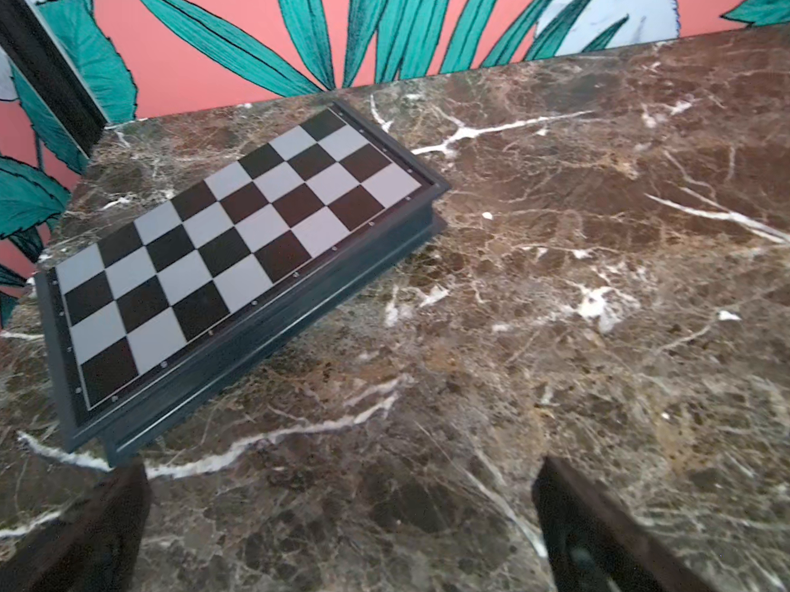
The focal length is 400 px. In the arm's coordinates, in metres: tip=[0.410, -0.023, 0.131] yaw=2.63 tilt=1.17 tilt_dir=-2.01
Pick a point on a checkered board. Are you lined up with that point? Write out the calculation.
Checkered board: pixel (236, 253)
Going straight down, the gripper lands at: (379, 541)
Offset right in the image ≈ -0.079 m
Offset up in the image ≈ 0.140 m
Image right, in the arm's axes = (cos(yaw), sin(yaw)) = (cos(2.63), sin(2.63)) = (-0.872, 0.490)
Image up, in the arm's axes = (-sin(yaw), cos(yaw)) = (-0.490, -0.872)
Move = offset right · image right + offset up · image up = -0.079 · (-0.872, 0.490) + 0.140 · (-0.490, -0.872) = (0.000, -0.161) m
New position = tip + move = (0.410, -0.023) + (0.000, -0.161) = (0.410, -0.184) m
Distance to move = √(0.000² + (-0.161)²) = 0.161 m
Lined up (within 0.02 m)? 0.161 ≥ 0.02, so no
